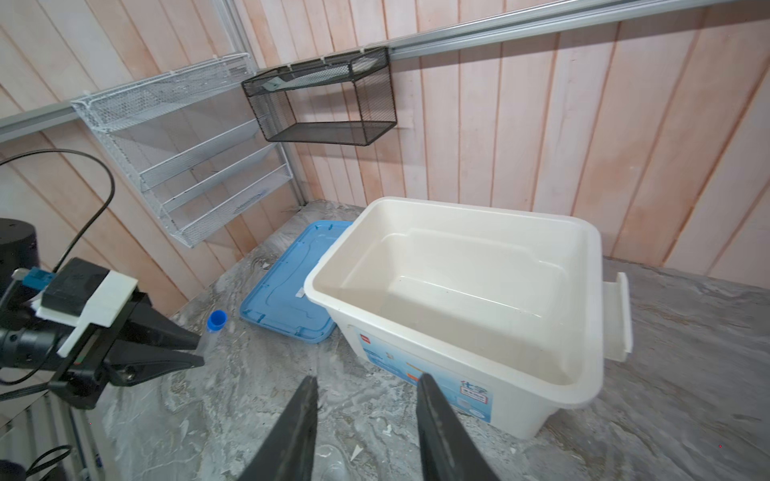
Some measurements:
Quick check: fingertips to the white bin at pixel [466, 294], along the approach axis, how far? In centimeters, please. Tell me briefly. Approximately 33.3cm.
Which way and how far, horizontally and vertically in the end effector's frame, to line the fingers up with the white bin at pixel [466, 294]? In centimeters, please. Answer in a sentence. The gripper should go 19.0cm to the right and 22.7cm down.
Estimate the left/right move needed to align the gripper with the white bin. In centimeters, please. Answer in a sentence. It comes to 19.0cm to the right.
